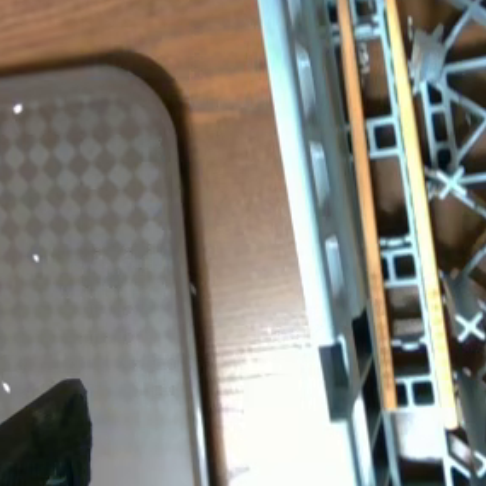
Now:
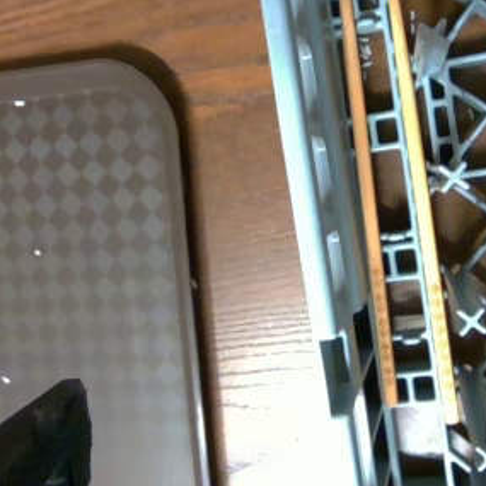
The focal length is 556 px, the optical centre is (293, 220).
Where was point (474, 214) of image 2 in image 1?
[472, 219]
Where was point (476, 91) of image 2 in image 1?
[474, 96]
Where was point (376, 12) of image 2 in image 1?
[373, 18]
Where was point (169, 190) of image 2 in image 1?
[168, 195]
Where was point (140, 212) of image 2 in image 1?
[139, 218]
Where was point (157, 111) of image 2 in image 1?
[156, 117]
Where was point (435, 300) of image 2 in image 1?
[434, 305]
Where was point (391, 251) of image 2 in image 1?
[390, 256]
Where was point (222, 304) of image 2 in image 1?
[221, 310]
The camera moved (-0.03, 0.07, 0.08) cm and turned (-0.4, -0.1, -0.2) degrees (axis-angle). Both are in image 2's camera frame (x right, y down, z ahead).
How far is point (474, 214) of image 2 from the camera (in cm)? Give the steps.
In image 1: (472, 219)
Lens distortion: small
Corrected for the turn = (472, 219) rotated by (0.4, 0.1, 0.2) degrees = (473, 216)
Parallax in y = 216 - 214 = 2 px, too small to triangulate
Estimated depth ≈ 28.5 cm
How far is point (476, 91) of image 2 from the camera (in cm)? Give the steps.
In image 1: (474, 96)
Lens distortion: small
Corrected for the turn = (474, 96) rotated by (0.4, 0.1, 0.2) degrees = (476, 92)
Parallax in y = 92 - 91 = 1 px, too small to triangulate
Estimated depth ≈ 27.4 cm
